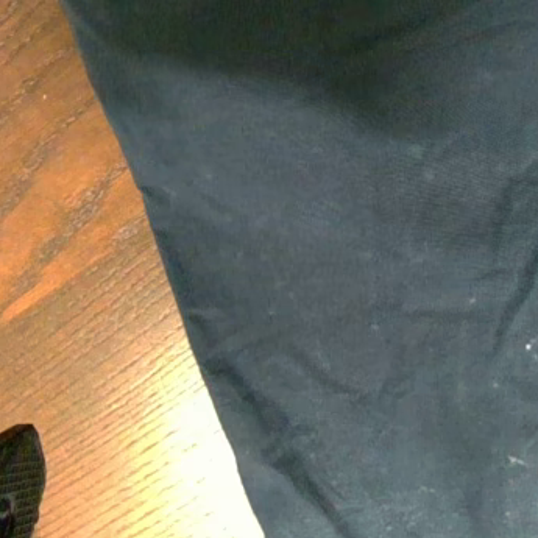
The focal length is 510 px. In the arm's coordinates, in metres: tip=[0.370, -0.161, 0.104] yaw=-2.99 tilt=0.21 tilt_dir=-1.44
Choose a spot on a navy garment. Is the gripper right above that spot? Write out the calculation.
Navy garment: pixel (465, 184)
Where the gripper would land: (288, 307)
Gap right in the picture: about 0.059 m
Gap up in the picture: about 0.050 m
Picture right, in the arm's axes = (cos(yaw), sin(yaw)) = (cos(-2.99), sin(-2.99)) = (-0.989, -0.151)
Picture up, in the arm's axes = (-sin(yaw), cos(yaw)) = (0.151, -0.989)
Move = gap right * picture right + gap up * picture up = 0.059 * (-0.989, -0.151) + 0.050 * (0.151, -0.989) = (-0.051, -0.058) m
New position = tip + move = (0.370, -0.161) + (-0.051, -0.058) = (0.319, -0.219) m
Distance to move = sqrt((-0.051)^2 + (-0.058)^2) = 0.077 m
Lined up (within 0.02 m)? 0.077 >= 0.02, so no
